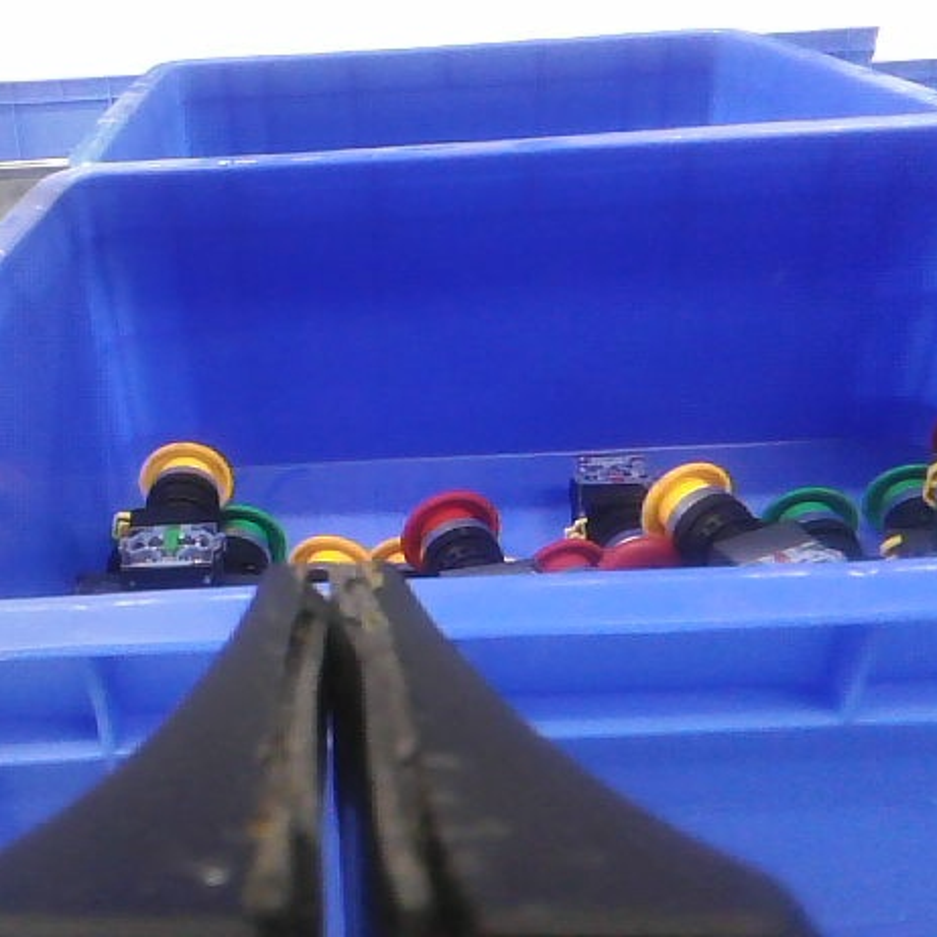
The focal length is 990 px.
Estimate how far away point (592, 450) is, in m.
0.512
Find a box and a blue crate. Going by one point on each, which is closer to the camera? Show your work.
Box: at (389, 328), depth ≈ 47.9 cm
Blue crate: at (663, 82), depth ≈ 73.9 cm
Compare the depths: 47.9 < 73.9
Answer: box
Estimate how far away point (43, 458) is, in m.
0.374
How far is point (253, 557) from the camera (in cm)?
40.4
